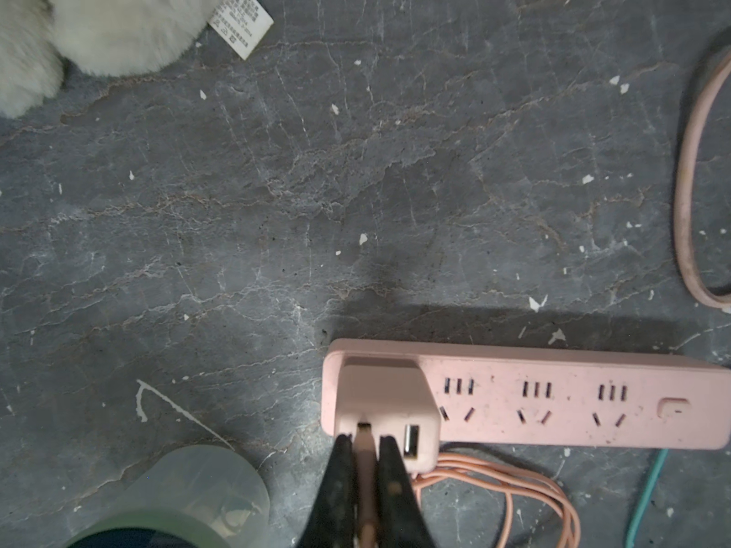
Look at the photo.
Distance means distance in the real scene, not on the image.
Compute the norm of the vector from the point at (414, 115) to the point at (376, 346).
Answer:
They're about 12.4 cm apart.
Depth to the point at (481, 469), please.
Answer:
18.5 cm.
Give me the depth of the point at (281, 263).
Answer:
Its depth is about 17.9 cm.
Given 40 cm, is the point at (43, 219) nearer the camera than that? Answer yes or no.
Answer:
Yes
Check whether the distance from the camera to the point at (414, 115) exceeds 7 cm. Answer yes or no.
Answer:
Yes
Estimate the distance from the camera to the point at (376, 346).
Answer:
The point at (376, 346) sits about 16.7 cm away.
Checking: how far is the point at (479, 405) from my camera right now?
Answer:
The point at (479, 405) sits about 16.3 cm away.
